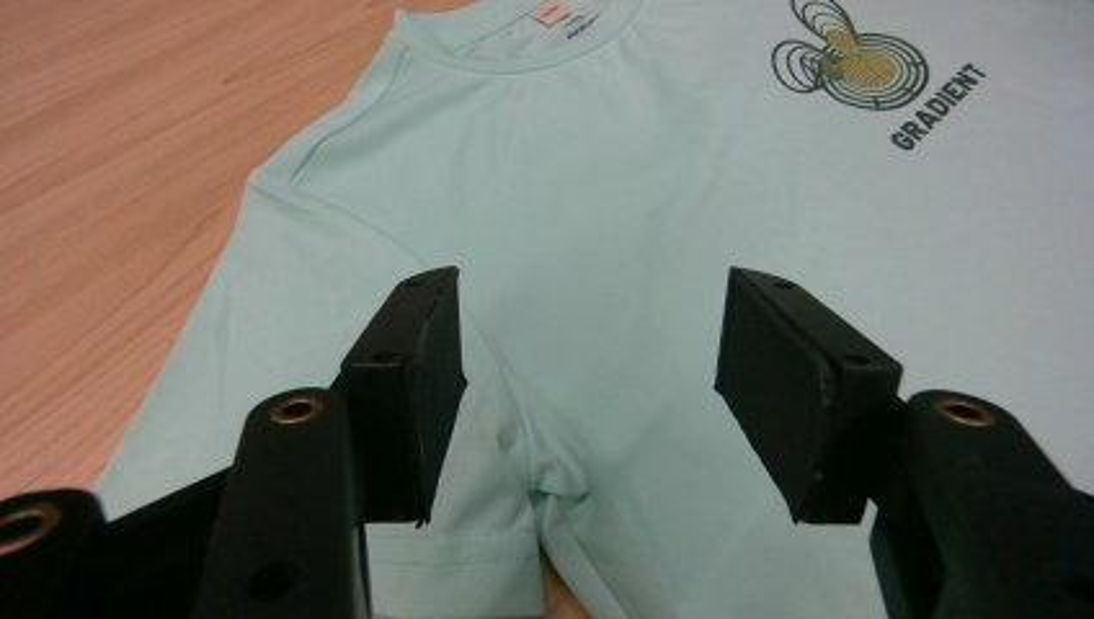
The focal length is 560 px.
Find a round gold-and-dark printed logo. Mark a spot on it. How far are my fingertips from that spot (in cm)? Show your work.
Where the fingertips would meet: pixel (597, 319), depth ≈ 11.2 cm
Round gold-and-dark printed logo: pixel (863, 68), depth ≈ 24.0 cm
Ahead = object depth - fingertip depth = 24.0 - 11.2 = 12.8 cm
Right of the fingertips ≈ 12.6 cm
Down from the fingertips ≈ -10.6 cm
Total distance = sqrt(ahead^2 + right^2 + down^2) = sqrt(12.8^2 + 12.6^2 + (-10.6)^2) = 20.9 cm
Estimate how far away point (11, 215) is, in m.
0.20
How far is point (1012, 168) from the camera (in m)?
0.21
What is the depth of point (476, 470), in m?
0.16
